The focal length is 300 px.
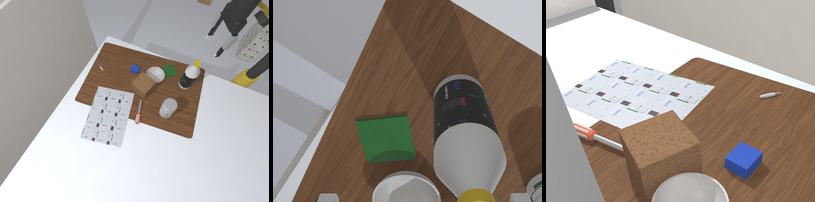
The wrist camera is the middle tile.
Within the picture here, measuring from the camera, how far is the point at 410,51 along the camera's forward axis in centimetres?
37.3

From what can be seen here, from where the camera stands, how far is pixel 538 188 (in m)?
0.422

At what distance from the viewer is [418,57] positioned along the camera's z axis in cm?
37.6

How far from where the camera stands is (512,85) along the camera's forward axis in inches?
15.06

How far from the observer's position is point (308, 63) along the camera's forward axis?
132.6 cm

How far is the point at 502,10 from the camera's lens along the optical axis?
0.342 m

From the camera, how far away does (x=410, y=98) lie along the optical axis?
0.403 meters

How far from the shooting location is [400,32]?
0.364m

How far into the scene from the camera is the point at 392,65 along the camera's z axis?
1.258 feet
